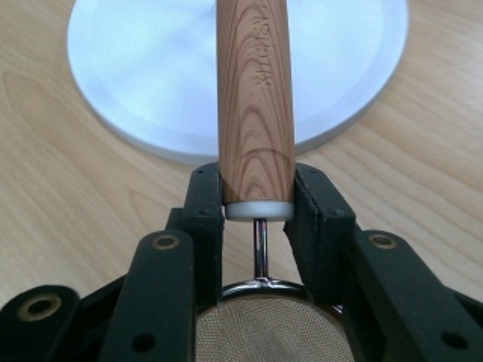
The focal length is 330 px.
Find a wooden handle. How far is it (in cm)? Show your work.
Position in the image: (254, 42)
Edges: (219, 103), (290, 101)
Size in pixels = √((290 − 219)² + (103 − 101)²) = 71 px
Real size ≈ 2.2 cm
Distance = focal length × real size / size in pixels = 330 × 2.2 / 71 = 10.2 cm
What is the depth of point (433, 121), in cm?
17.6
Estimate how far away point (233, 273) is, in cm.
15.3
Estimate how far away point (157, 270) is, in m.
0.062
